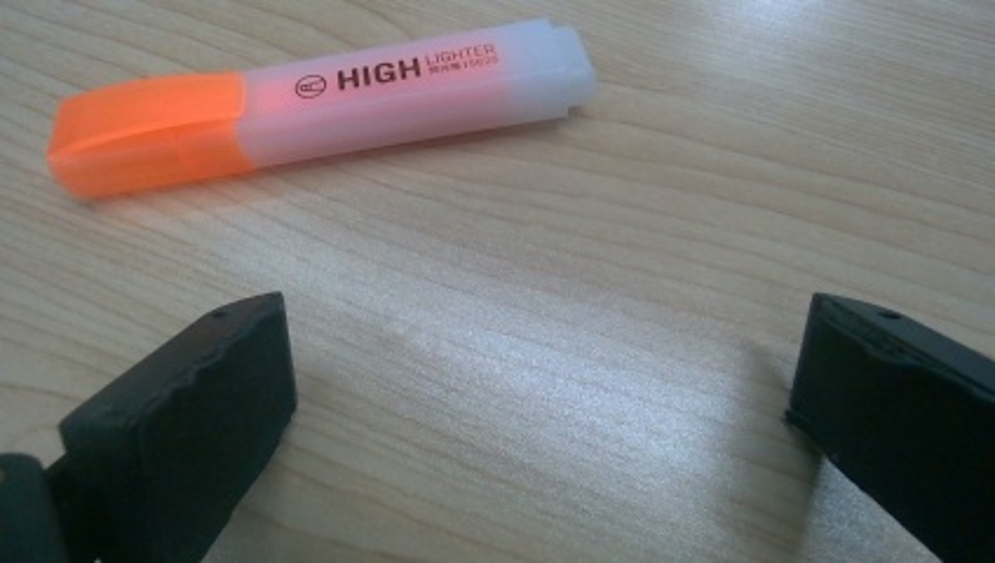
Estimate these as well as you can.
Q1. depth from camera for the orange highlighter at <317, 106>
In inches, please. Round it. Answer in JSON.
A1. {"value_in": 4}

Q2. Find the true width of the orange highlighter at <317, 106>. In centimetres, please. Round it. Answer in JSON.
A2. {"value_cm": 2}

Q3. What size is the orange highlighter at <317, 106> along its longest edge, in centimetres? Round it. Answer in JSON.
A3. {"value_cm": 12}

